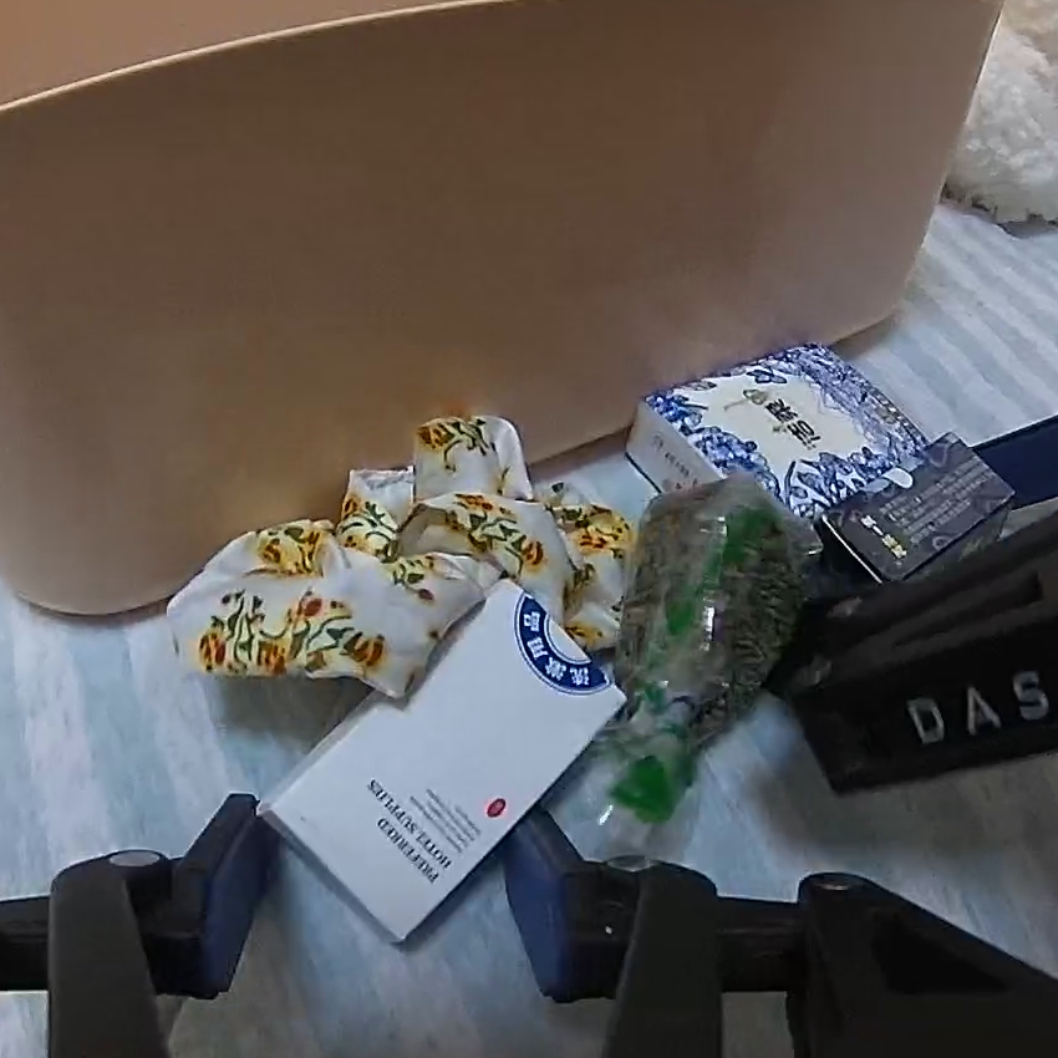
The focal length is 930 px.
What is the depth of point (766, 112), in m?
0.151
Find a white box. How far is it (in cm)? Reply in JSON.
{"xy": [402, 798], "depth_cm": 14.6}
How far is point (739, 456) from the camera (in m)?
0.189
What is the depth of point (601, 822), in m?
0.151
